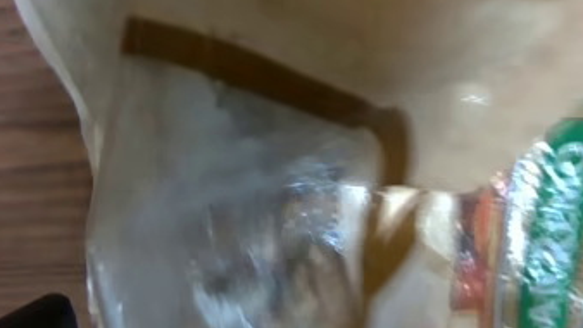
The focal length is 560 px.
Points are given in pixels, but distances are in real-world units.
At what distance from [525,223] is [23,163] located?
134 mm

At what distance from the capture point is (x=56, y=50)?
15.2cm

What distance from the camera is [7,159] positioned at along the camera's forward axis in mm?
166

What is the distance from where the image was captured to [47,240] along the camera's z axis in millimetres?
173

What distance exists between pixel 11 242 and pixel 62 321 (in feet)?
0.29

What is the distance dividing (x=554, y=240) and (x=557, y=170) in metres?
0.02

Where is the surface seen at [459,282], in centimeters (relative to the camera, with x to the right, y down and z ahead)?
(3.8, 2.7, 12.5)

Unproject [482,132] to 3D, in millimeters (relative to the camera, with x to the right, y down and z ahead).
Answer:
(41, -7, 117)

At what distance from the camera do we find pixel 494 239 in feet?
0.40

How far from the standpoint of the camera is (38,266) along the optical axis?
17.6 centimetres

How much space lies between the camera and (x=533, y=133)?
11.4cm

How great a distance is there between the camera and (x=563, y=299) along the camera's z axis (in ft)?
0.43

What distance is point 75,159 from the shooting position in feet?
0.54

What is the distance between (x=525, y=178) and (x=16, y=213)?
5.49 inches

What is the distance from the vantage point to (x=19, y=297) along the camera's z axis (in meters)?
0.18

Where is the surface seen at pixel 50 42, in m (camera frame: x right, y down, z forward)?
(-0.061, -0.032, 0.151)
